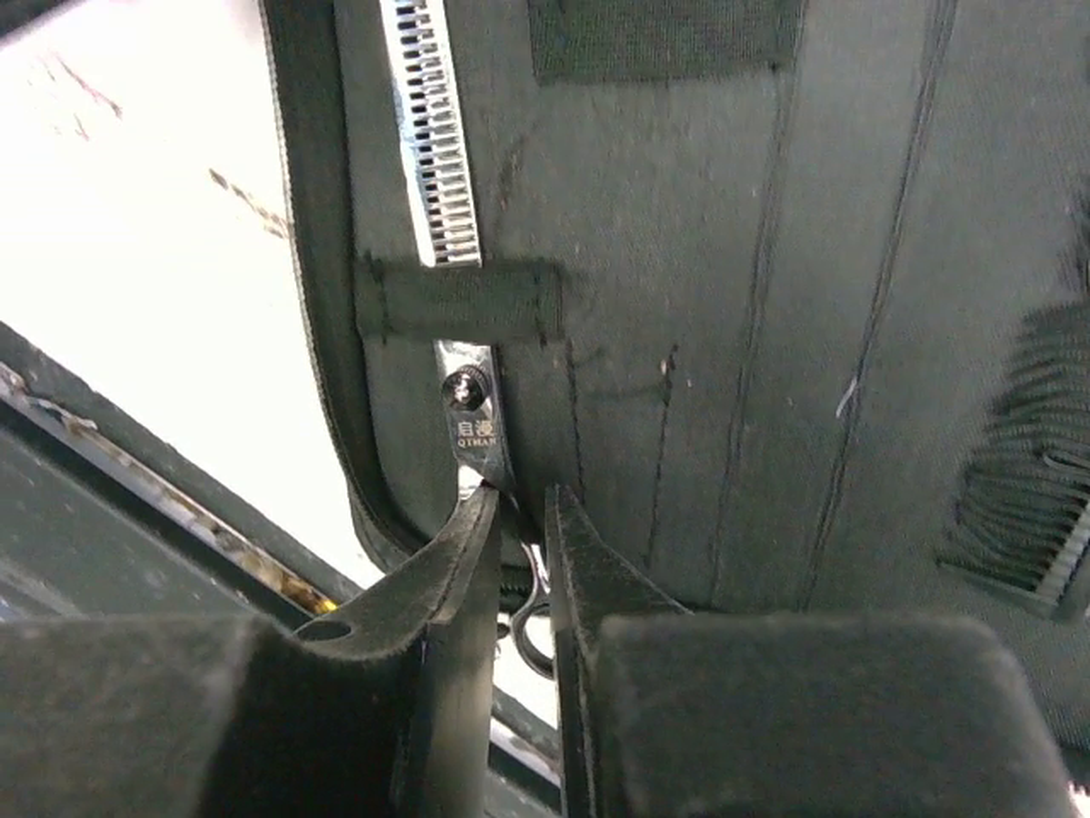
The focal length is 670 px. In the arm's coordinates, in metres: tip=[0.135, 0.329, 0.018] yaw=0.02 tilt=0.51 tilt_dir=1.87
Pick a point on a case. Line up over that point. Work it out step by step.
Case: pixel (717, 305)
Where the gripper would land: (524, 495)
Offset right in the picture ≈ 0.040 m
Offset up in the picture ≈ 0.044 m
Picture right, in the arm's axes = (cos(yaw), sin(yaw)) = (cos(0.02), sin(0.02)) = (1.000, 0.020)
Picture up, in the arm's axes = (-sin(yaw), cos(yaw)) = (-0.020, 1.000)
Move = offset right × picture right + offset up × picture up = 0.040 × (1.000, 0.020) + 0.044 × (-0.020, 1.000) = (0.039, 0.045) m
Target = tip + move = (0.135, 0.329) + (0.039, 0.045) = (0.174, 0.374) m
Length of the move = √(0.039² + 0.045²) = 0.060 m
Lined up before moving (within 0.02 m)? 0.060 ≥ 0.02, so no
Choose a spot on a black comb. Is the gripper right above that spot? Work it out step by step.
Black comb: pixel (1022, 512)
Where the gripper would land: (524, 495)
Offset right in the picture ≈ 0.095 m
Offset up in the picture ≈ 0.011 m (as if seen from straight overhead; perspective puts the point's pixel below the landing spot)
Picture right, in the arm's axes = (cos(yaw), sin(yaw)) = (cos(0.02), sin(0.02)) = (1.000, 0.020)
Picture up, in the arm's axes = (-sin(yaw), cos(yaw)) = (-0.020, 1.000)
Move = offset right × picture right + offset up × picture up = 0.095 × (1.000, 0.020) + 0.011 × (-0.020, 1.000) = (0.095, 0.013) m
Target = tip + move = (0.135, 0.329) + (0.095, 0.013) = (0.230, 0.342) m
Length of the move = √(0.095² + 0.013²) = 0.096 m
Lined up (within 0.02 m)? 0.096 ≥ 0.02, so no
